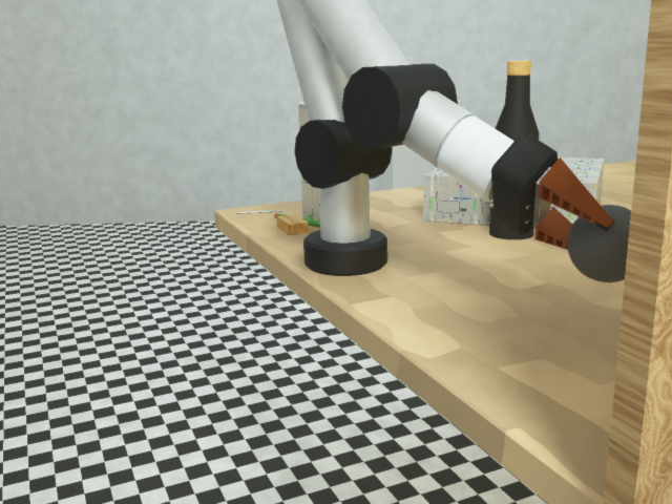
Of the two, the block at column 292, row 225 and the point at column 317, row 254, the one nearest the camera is the point at column 317, row 254.
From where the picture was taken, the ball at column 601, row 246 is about 57.0 centimetres away.
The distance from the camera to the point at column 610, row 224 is 56.4 centimetres.
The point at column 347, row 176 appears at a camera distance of 78.9 centimetres.
